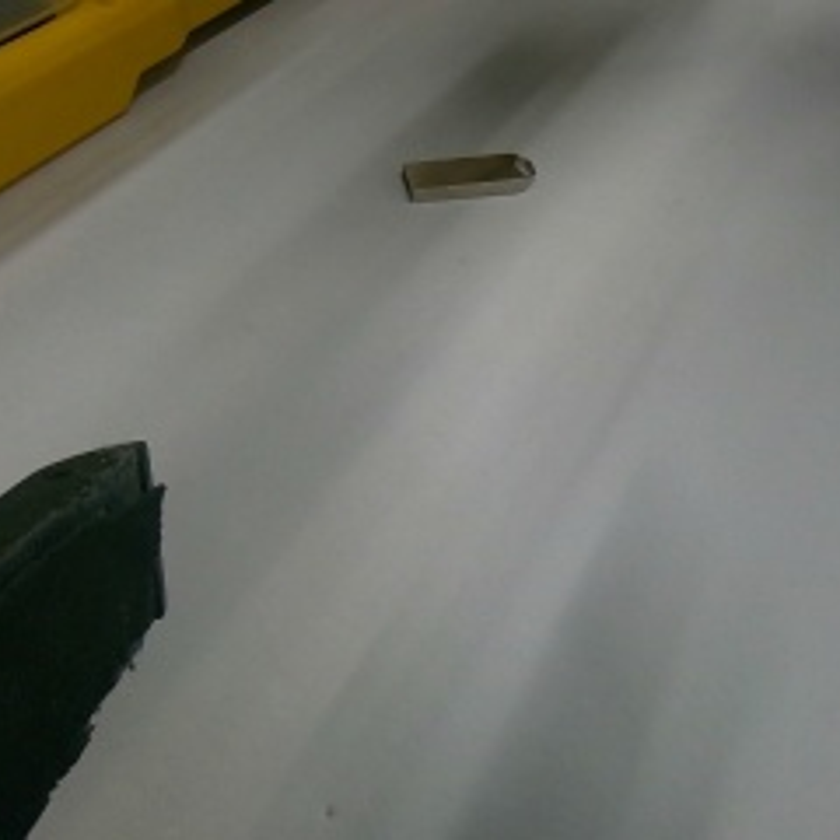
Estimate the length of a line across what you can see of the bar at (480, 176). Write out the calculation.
True size: about 3.9 cm
Edge pixels: (404, 182), (533, 172)
Apparent size = sqrt((533 - 404)^2 + (182 - 172)^2) = 129 px
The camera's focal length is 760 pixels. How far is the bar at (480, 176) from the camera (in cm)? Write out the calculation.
Distance = focal length * true size / apparent size = 760 * 3.9 / 129 = 23.0 cm
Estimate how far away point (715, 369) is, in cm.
19.3
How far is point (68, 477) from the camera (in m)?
0.079
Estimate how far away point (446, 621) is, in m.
0.149
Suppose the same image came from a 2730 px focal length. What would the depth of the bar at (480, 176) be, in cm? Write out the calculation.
Distance = focal length * true size / apparent size = 2730 * 3.9 / 129 = 82.5 cm
